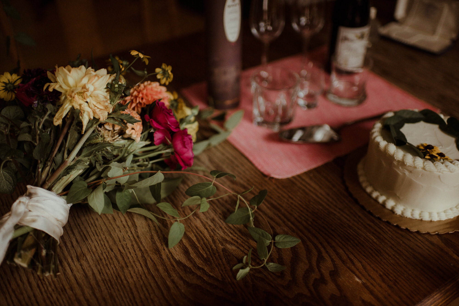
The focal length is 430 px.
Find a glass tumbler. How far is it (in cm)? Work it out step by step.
Pixel: (274, 96)
Opposite edges: (270, 128), (277, 67)
Size in the image = √((277 − 270)² + (128 − 67)²) = 61 px
Actual size ≈ 10.7 cm
Distance from the camera = focal length × actual size ÷ size in the image = 430 × 10.7 ÷ 61 = 75.4 cm
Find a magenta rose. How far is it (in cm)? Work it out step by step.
Pixel: (181, 150)
Opposite edges: (181, 169), (185, 128)
Size in the image = √((185 − 181)² + (169 − 128)²) = 41 px
Actual size ≈ 5.3 cm
Distance from the camera = focal length × actual size ÷ size in the image = 430 × 5.3 ÷ 41 = 55.6 cm
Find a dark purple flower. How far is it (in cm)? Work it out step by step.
Pixel: (35, 88)
Opposite edges: (21, 76), (54, 103)
Size in the image = √((54 − 21)² + (103 − 76)²) = 43 px
Actual size ≈ 5.0 cm
Distance from the camera = focal length × actual size ÷ size in the image = 430 × 5.0 ÷ 43 = 50.0 cm
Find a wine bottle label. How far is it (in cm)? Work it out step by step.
Pixel: (351, 46)
Opposite edges: (346, 67), (356, 27)
Size in the image = √((356 − 346)² + (67 − 27)²) = 41 px
Actual size ≈ 7.5 cm
Distance from the camera = focal length × actual size ÷ size in the image = 430 × 7.5 ÷ 41 = 78.7 cm
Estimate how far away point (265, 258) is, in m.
0.523
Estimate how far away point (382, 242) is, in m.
0.547
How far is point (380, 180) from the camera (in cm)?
59.1
